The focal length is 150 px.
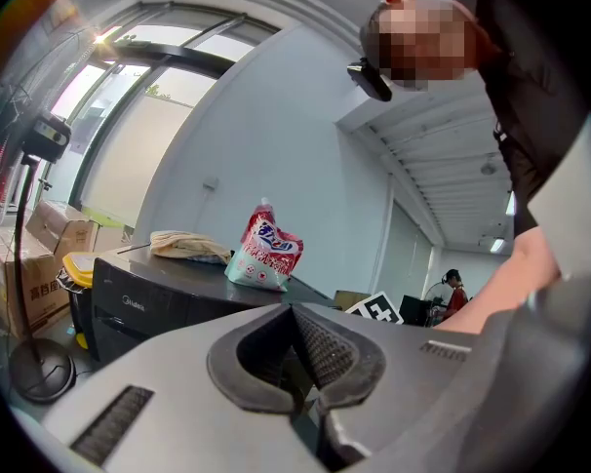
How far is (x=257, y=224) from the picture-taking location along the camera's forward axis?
409 mm

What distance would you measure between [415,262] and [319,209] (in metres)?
3.288

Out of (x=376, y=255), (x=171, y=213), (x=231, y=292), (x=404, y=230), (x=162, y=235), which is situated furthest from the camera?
(x=404, y=230)

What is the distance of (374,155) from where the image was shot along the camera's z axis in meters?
1.686

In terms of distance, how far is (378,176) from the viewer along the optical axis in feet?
5.696

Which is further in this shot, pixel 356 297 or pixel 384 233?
pixel 384 233

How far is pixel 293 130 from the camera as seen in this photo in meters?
1.106

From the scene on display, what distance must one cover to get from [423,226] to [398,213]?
1.382 metres

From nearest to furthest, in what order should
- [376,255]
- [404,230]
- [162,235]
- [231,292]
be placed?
1. [231,292]
2. [162,235]
3. [376,255]
4. [404,230]

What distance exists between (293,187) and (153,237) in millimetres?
983

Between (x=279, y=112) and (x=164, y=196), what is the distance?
111.3 cm

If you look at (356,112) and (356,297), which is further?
(356,297)

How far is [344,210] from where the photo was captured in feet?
4.688

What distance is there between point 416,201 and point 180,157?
332.2 centimetres

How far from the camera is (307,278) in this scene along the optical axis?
125.7 cm

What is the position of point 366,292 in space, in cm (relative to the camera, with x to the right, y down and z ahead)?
(89.9, 70.6, 171.2)

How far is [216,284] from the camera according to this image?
0.291 m

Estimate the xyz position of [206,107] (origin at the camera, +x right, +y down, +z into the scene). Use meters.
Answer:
(-0.651, -0.955, 0.766)

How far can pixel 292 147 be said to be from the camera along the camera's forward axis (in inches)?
43.81

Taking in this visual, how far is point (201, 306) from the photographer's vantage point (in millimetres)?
213

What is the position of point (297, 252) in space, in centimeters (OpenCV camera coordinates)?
(0.8, 4.9, 46.3)

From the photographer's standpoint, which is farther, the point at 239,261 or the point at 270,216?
the point at 270,216

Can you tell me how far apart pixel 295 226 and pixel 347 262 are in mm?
732
